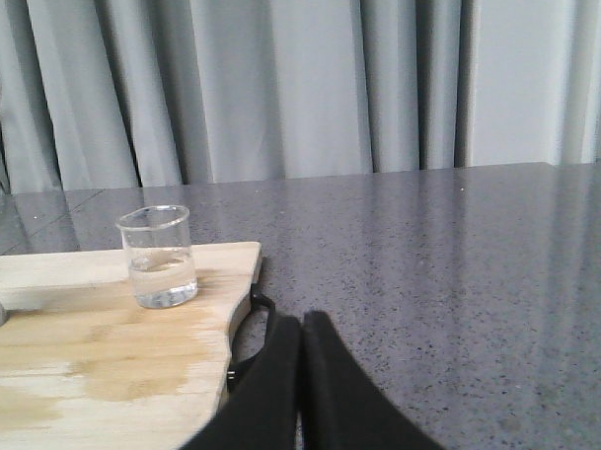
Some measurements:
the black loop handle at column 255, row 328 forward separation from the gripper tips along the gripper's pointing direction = 19 cm
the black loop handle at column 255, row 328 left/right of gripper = left
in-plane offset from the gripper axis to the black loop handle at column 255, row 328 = left by 3 cm and down by 12 cm
